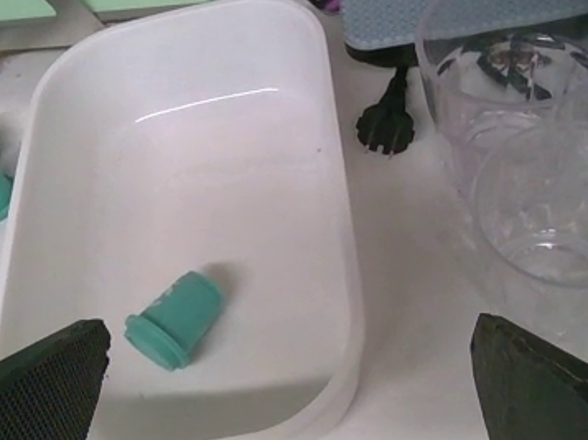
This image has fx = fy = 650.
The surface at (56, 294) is 3 centimeters above the tabletop.
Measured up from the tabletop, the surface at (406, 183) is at 0 centimeters.
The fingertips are 16 centimeters off the tabletop.
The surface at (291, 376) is 0 centimeters above the tabletop.
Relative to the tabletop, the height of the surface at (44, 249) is 4 centimeters.
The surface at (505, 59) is 4 centimeters above the tabletop.
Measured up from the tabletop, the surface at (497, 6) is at 6 centimeters.
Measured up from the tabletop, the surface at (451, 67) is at 5 centimeters.
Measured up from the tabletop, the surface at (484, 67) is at 4 centimeters.
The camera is 29 centimeters above the tabletop.
